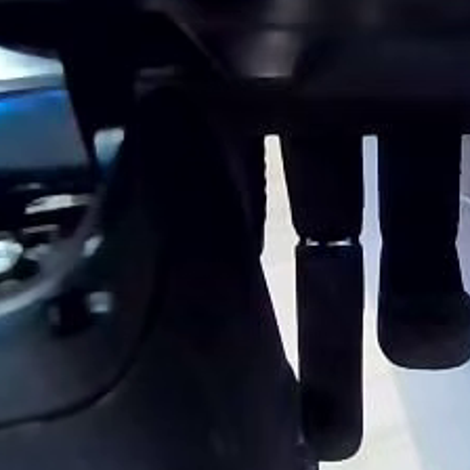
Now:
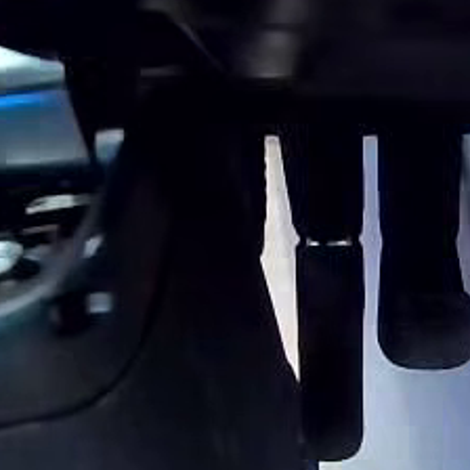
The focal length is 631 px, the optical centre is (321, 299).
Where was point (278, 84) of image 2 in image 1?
on the gripper
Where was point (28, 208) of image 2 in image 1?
on the gripper
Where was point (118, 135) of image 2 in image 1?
on the gripper
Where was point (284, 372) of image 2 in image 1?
on the gripper
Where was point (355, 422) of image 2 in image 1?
on the gripper
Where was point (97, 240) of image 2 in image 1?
on the gripper
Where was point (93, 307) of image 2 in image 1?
on the gripper
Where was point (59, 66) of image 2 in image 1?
on the gripper
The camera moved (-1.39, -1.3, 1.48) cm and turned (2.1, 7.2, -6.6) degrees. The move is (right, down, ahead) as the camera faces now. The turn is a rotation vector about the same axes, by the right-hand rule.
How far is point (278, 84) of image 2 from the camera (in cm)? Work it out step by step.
In image 1: it moves with the camera, so can't triangulate
Depth by eye ≈ 6.1 cm
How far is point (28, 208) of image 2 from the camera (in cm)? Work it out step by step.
In image 1: it moves with the camera, so can't triangulate
Depth by eye ≈ 5.3 cm
